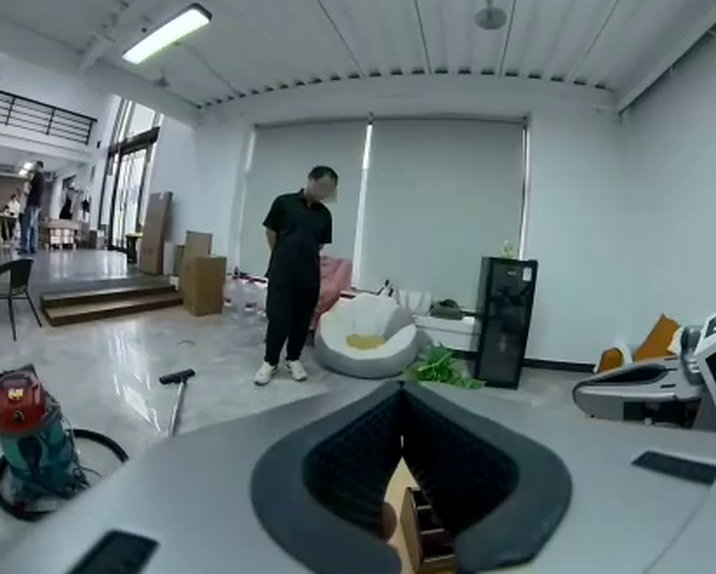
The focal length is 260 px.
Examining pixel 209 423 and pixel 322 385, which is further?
pixel 322 385

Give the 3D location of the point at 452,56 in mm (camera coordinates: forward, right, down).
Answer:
(1808, 835, -2165)

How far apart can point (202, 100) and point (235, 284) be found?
2745mm

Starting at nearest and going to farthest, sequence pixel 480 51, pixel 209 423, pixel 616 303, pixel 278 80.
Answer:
pixel 209 423 → pixel 480 51 → pixel 616 303 → pixel 278 80

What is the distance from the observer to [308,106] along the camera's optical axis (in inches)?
107.12

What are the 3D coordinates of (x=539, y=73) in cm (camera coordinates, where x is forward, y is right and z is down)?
(169.9, 174.5, -208.6)

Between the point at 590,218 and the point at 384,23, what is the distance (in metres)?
2.605

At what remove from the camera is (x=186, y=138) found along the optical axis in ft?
11.574

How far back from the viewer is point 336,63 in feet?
7.176

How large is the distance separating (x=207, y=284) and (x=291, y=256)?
1.905 m

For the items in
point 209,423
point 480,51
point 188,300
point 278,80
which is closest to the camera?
point 209,423

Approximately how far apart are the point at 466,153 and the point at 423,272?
1.365 metres

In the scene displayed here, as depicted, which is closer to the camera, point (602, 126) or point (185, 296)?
point (602, 126)

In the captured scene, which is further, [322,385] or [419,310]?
[419,310]

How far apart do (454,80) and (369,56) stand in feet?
2.969

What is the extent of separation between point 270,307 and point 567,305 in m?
2.638

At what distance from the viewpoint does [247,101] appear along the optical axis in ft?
9.679

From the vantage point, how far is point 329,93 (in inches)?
99.76

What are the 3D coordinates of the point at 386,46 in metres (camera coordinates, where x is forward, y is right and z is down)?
(1.826, 0.195, -2.208)

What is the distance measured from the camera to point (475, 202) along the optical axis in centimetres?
242.5

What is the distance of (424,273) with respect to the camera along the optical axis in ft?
8.898

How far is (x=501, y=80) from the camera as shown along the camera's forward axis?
1.892 metres

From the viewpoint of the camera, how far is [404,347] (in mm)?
2147
